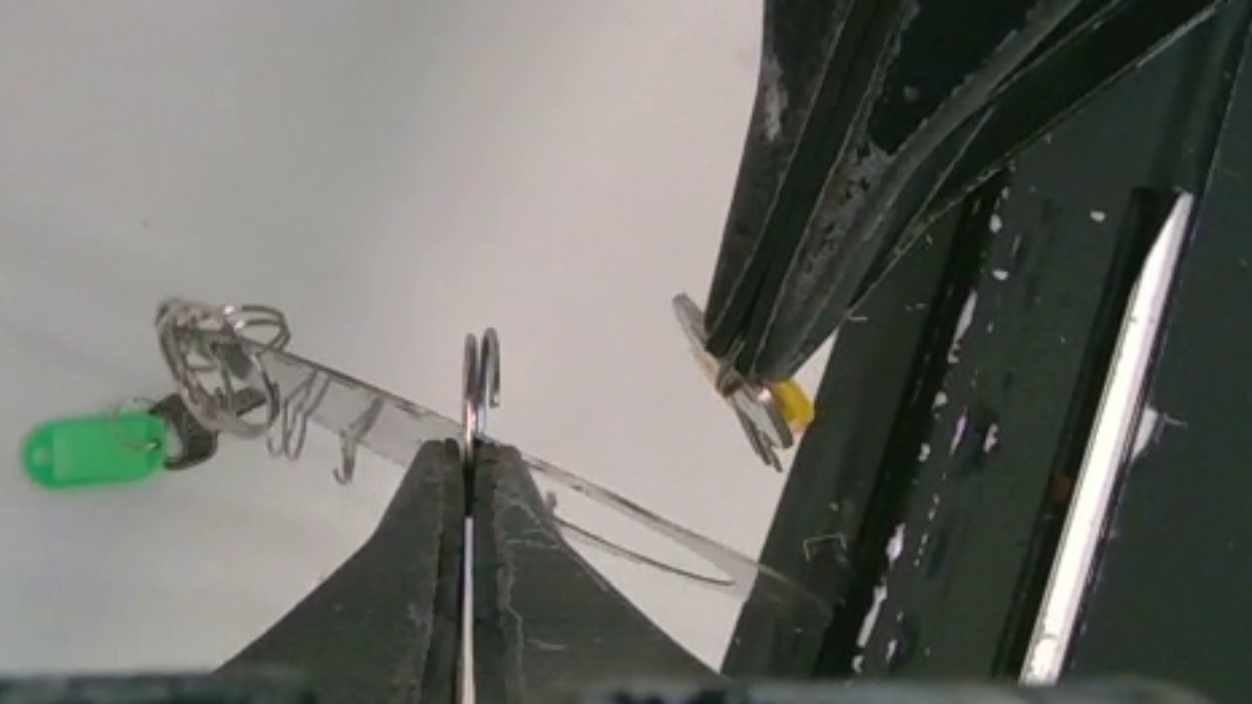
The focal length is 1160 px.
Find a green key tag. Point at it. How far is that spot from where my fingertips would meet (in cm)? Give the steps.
Where the fingertips would meet: at (472, 465), depth ≈ 14.9 cm
Green key tag: at (87, 450), depth ≈ 37.6 cm
Forward = object depth − fingertip depth = 37.6 − 14.9 = 22.7 cm
Right of the fingertips ≈ -12.8 cm
Down from the fingertips ≈ 2.2 cm
Straight-line distance = √(forward² + right² + down²) = √(22.7² + (-12.8)² + 2.2²) = 26.2 cm
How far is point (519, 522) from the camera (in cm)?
11.2
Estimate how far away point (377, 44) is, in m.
0.408
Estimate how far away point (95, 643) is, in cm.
36.9
